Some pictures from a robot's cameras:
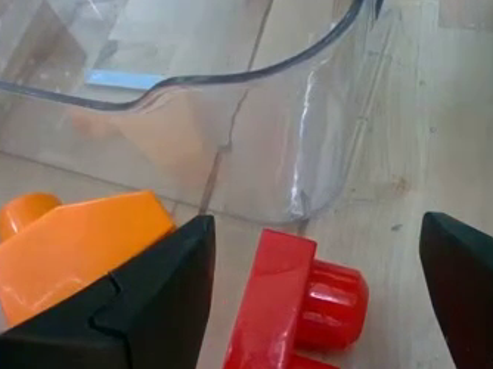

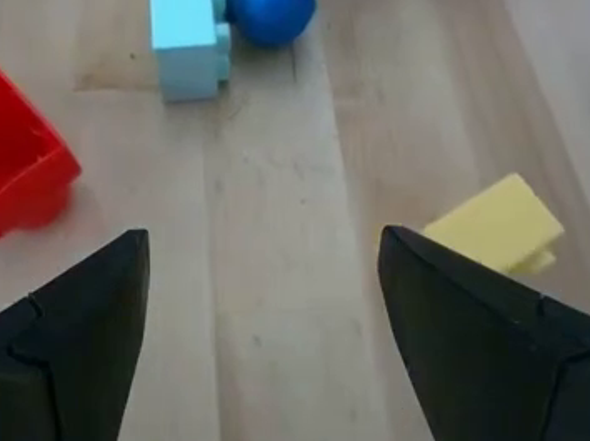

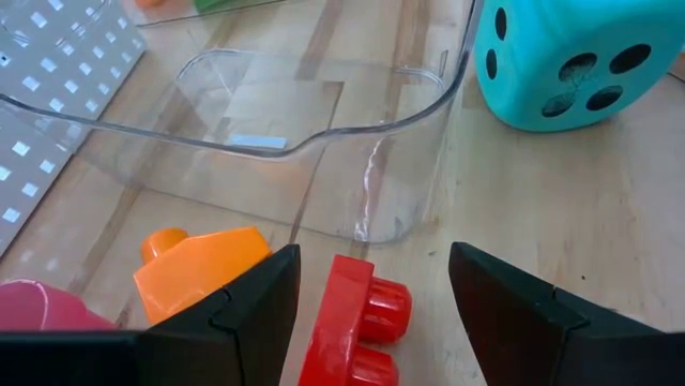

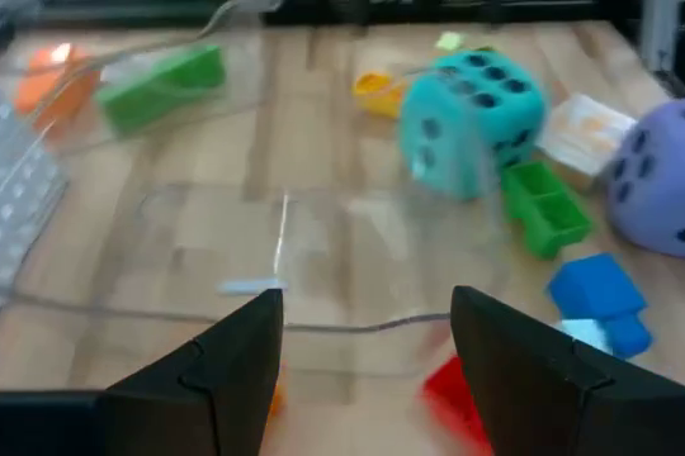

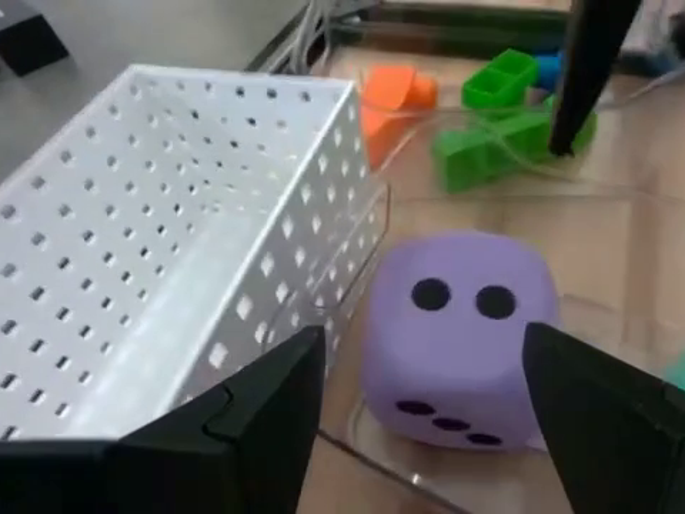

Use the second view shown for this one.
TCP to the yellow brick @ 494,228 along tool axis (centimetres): 2.5
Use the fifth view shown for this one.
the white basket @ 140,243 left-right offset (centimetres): left by 16.7
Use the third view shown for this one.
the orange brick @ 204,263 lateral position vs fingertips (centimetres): left by 8.0
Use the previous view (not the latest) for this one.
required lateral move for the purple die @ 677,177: right
